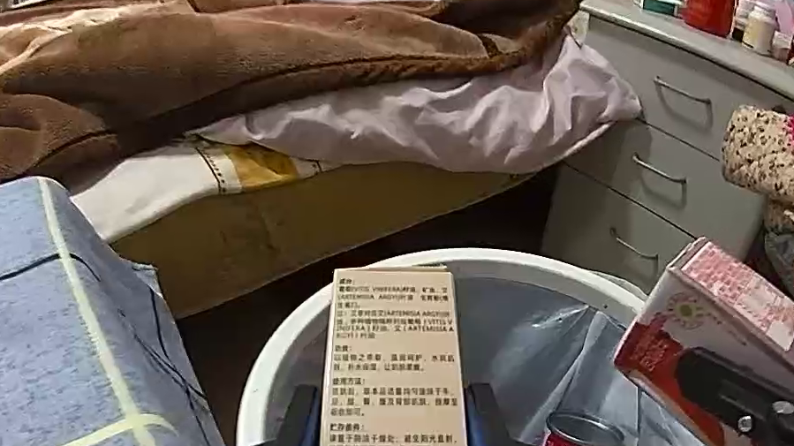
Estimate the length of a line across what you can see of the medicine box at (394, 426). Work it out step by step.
Physical span ≈ 2.9 cm
Opposite edges: (319, 428), (465, 426)
Apparent span = √((465 − 319)² + (428 − 426)²) = 146 px
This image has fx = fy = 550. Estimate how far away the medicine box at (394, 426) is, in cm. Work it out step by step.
Distance = focal length × physical span / apparent span = 550 × 2.9 / 146 = 10.9 cm
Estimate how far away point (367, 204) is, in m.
0.750
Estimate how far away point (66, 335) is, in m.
0.261
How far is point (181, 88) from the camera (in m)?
0.618
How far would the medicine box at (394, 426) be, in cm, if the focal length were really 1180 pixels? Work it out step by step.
Distance = focal length × physical span / apparent span = 1180 × 2.9 / 146 = 23.4 cm
